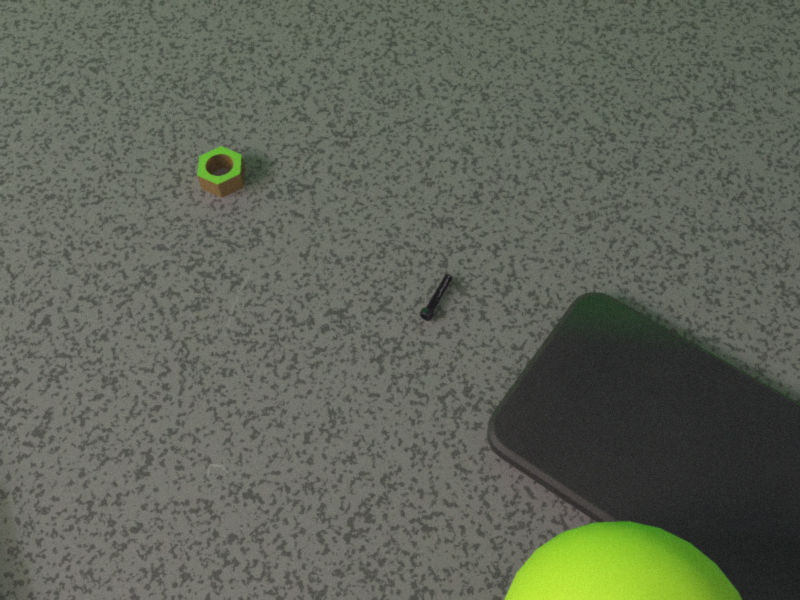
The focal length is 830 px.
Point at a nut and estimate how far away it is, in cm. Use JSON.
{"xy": [218, 163], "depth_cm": 32.0}
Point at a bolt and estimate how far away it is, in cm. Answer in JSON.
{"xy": [435, 299], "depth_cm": 28.7}
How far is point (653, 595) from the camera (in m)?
0.186
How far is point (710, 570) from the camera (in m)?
0.196
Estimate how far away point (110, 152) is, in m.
0.328
